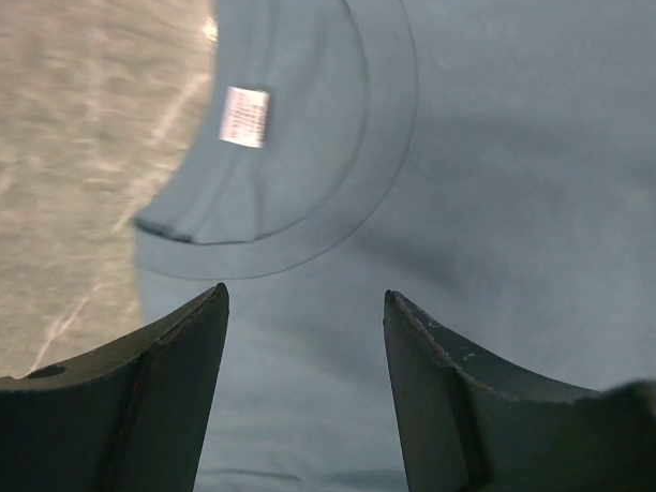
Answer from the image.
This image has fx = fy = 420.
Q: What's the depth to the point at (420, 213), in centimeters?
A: 21.9
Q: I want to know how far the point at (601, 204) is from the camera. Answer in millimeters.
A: 211
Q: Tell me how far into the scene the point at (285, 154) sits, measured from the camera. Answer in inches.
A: 8.4
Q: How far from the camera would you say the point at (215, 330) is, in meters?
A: 0.134
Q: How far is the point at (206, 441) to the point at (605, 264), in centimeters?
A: 26.2
